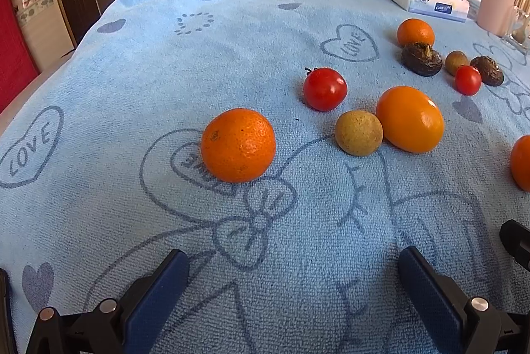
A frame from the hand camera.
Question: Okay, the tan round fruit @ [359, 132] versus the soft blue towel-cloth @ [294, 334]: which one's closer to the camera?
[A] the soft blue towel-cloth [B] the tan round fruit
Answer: A

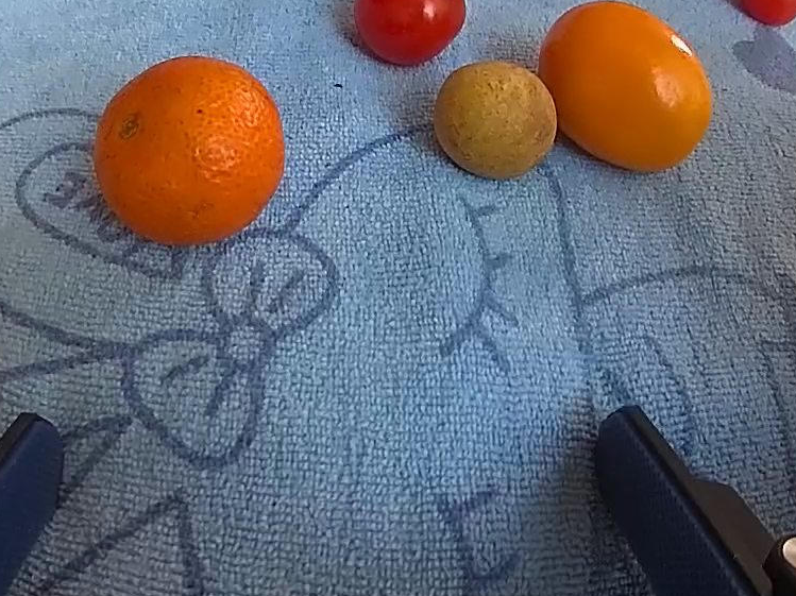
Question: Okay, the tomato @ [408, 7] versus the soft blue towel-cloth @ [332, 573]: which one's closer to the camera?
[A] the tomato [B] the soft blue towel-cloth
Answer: B

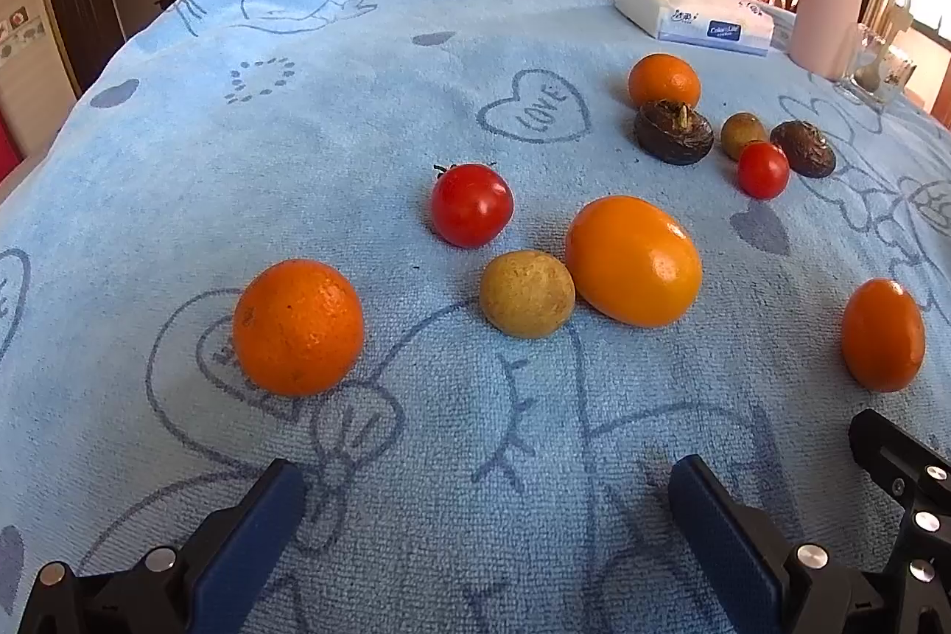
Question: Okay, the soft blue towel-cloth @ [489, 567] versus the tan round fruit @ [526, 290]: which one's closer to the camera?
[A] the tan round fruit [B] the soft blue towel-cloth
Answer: B

